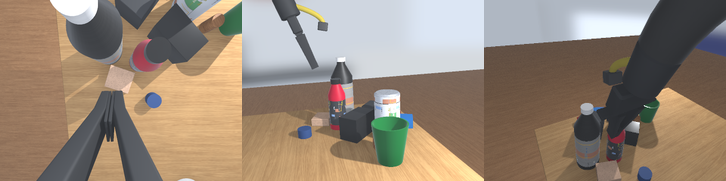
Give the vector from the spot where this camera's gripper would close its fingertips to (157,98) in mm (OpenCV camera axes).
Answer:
(97, 11, 155)

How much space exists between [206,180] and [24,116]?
1467mm

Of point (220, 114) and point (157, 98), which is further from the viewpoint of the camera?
point (220, 114)

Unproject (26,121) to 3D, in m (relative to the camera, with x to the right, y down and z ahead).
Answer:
(-0.986, 0.327, 1.103)

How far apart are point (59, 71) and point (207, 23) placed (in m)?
1.094

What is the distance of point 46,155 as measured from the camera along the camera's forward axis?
117.0 centimetres

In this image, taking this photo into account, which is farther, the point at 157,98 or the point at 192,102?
the point at 192,102

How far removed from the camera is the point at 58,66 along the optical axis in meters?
1.001

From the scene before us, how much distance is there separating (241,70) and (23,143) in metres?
1.734

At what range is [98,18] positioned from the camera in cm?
9.2

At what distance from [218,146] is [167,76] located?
26.0cm

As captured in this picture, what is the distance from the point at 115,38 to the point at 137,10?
0.125m

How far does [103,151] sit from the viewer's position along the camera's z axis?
1.035ft

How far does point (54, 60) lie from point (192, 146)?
3.805 ft

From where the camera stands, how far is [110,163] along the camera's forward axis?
1.059 feet

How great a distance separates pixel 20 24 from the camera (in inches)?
36.99

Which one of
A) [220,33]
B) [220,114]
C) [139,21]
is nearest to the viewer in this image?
[139,21]

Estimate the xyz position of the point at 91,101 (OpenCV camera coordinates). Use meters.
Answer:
(-0.080, 0.029, 0.289)

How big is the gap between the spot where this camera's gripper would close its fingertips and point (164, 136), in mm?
269

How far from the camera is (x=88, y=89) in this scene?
0.928 ft

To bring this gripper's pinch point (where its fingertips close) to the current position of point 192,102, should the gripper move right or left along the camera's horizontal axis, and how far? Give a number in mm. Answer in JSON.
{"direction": "right", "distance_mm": 203}

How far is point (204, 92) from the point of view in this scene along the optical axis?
0.282 m

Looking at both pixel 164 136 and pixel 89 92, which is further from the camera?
pixel 164 136

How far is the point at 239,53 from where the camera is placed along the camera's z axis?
0.866 feet

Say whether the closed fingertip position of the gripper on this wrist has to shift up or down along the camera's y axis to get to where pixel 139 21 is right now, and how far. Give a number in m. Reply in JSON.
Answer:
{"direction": "up", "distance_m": 0.149}

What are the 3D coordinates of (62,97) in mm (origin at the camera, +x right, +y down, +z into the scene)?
(-582, 65, 1053)

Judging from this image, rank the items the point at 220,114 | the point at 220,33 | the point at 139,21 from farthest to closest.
the point at 220,114, the point at 220,33, the point at 139,21
